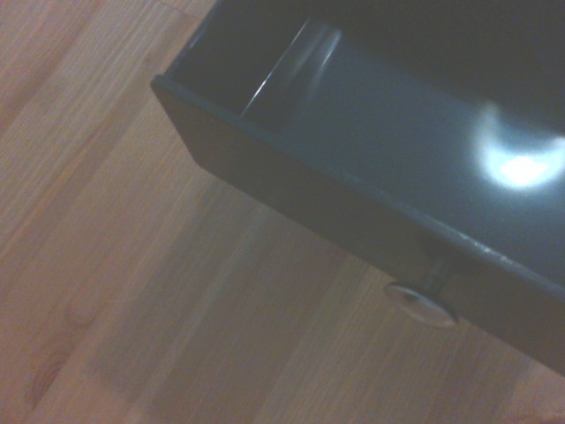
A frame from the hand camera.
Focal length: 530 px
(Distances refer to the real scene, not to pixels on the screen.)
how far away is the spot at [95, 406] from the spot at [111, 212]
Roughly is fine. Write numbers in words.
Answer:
ten centimetres
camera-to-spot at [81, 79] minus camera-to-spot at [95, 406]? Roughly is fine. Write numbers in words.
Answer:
six centimetres
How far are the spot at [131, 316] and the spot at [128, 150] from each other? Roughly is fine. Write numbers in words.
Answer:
nine centimetres
